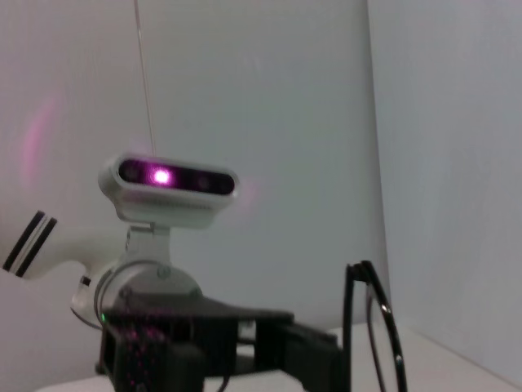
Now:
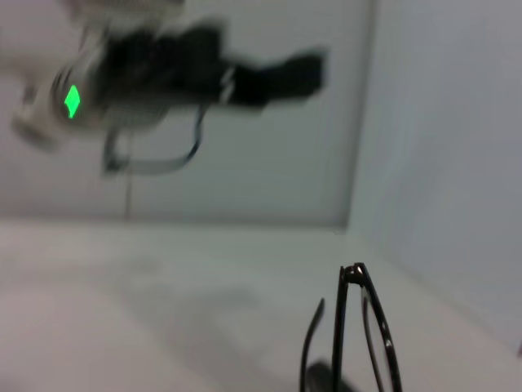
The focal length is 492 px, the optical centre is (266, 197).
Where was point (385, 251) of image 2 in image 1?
[445, 328]
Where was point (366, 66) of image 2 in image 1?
[382, 150]
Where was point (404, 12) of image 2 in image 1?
[405, 98]
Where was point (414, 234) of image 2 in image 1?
[470, 307]
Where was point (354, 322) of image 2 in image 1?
out of view
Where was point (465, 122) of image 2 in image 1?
[490, 192]
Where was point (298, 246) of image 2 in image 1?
[356, 337]
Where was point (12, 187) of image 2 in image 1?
[75, 334]
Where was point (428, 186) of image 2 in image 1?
[471, 257]
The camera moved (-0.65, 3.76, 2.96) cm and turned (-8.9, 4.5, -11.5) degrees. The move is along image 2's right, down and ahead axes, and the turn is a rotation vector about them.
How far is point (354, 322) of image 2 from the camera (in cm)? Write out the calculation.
Same point in image 1: out of view, so can't triangulate
Estimated depth ≈ 55.3 cm
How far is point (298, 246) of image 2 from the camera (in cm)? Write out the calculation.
Same point in image 1: (356, 337)
Lens distortion: small
With the camera's turn undone = (356, 337) rotated by (8.9, -4.5, 11.5) degrees = (294, 267)
Parallax in y = 267 − 246 = 21 px
Pixels from centre = 267 − 197 = 70 px
Depth = (focal length × move down − pixels from centre × move ahead) / parallax = (492 × 3.76 − 70 × 2.96) / 21 = (1849.92 − 207.2) / 21 = 1642.72 / 21 = 78.2 cm
